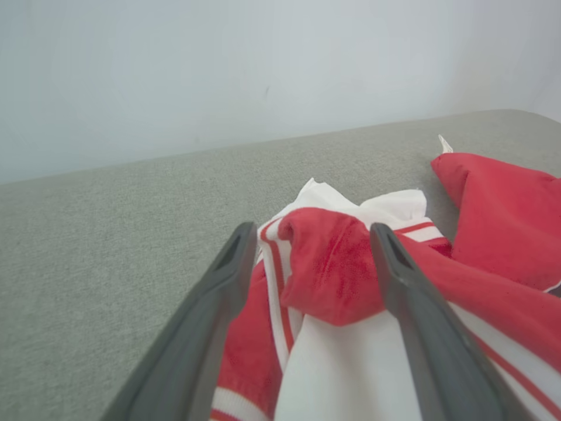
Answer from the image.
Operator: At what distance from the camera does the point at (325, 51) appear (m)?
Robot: 0.461 m
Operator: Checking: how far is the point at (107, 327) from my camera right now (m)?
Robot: 0.145 m
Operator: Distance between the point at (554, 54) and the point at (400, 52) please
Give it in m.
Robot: 0.521 m
